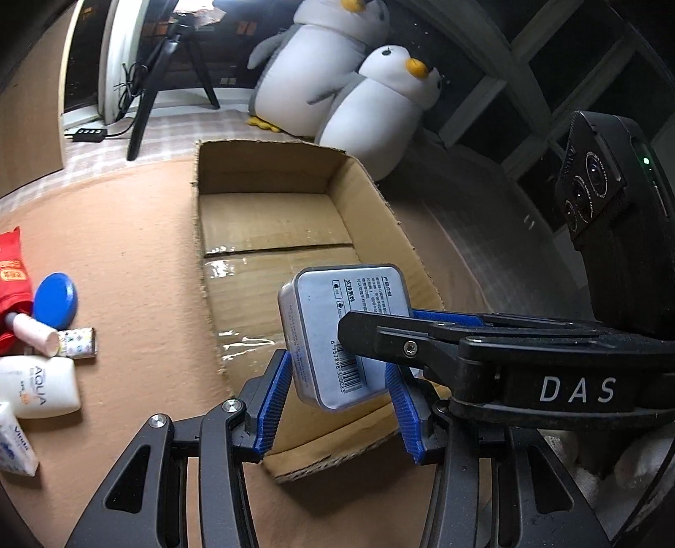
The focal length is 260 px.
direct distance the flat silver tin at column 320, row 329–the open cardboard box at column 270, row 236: 155 millimeters
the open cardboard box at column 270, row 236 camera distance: 239 millimeters
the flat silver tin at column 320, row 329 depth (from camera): 110 millimeters
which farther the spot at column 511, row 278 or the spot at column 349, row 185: The spot at column 511, row 278
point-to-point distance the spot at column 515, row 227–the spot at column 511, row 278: 330 millimeters
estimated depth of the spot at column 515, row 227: 665 millimeters
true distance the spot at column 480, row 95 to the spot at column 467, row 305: 712 millimeters
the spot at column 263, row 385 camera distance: 88 millimeters
